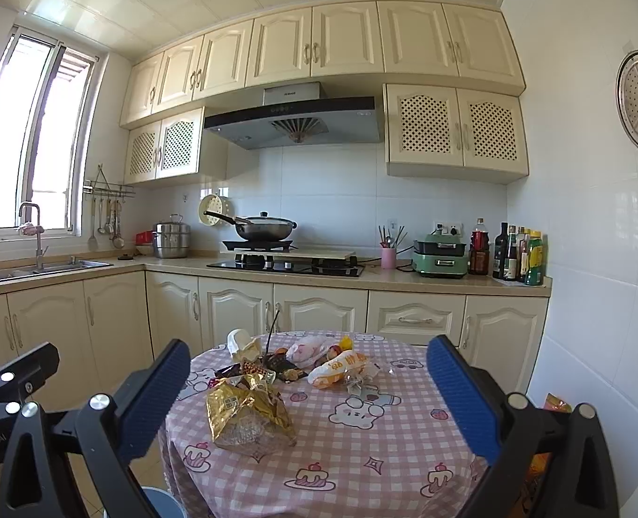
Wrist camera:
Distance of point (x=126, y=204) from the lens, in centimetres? 180.8
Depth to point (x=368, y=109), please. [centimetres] 113.7
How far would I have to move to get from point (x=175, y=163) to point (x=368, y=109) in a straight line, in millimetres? 1244
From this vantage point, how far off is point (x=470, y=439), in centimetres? 7.2
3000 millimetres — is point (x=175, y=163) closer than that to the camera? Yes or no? Yes
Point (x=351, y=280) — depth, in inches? 45.3
